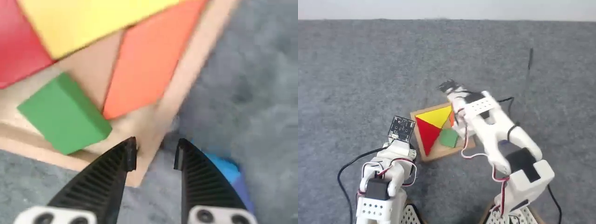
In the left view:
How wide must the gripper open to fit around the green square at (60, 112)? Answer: 32mm
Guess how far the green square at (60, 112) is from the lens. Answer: 107mm
